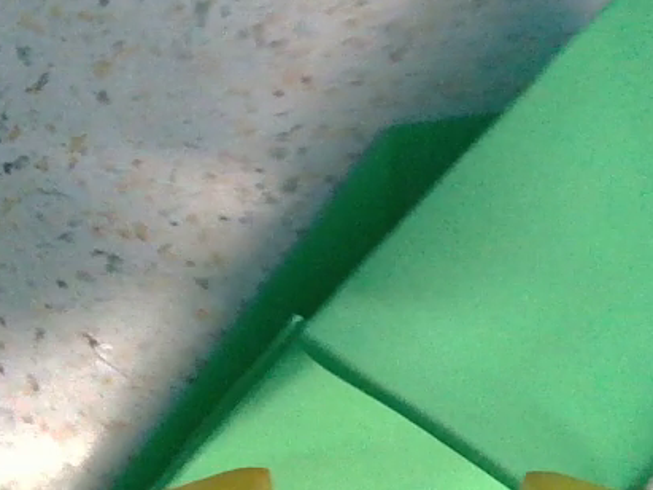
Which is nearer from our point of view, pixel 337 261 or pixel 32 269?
pixel 32 269

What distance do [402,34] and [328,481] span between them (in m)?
0.094

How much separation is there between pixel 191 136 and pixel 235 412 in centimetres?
5.3

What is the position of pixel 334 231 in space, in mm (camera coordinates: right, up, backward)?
(2, 3, -135)

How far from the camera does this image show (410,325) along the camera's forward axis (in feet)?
0.392

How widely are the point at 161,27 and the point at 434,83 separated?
2.31 inches

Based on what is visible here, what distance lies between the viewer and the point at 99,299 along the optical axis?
4.59 inches

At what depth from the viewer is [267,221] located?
0.128m

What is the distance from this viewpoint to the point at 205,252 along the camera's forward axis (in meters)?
0.124

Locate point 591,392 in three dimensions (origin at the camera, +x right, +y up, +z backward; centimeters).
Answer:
(6.1, -3.4, -13.6)

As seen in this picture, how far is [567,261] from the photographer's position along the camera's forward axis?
0.125m

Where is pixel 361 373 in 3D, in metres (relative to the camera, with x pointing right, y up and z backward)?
(0.007, -0.025, -0.119)

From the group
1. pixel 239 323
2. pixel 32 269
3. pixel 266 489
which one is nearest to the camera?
pixel 266 489

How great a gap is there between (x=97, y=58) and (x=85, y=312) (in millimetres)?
44

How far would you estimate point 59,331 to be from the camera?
0.377 ft

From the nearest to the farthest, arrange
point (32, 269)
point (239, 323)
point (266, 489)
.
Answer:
point (266, 489), point (32, 269), point (239, 323)

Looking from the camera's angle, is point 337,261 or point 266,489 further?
point 337,261

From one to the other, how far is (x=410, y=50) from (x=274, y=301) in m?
0.061

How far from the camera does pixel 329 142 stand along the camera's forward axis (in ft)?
0.425

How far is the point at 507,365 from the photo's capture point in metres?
0.128

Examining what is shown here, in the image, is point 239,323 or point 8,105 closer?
point 8,105

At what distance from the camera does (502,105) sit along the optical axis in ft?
0.484

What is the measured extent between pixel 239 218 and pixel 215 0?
1.56 inches
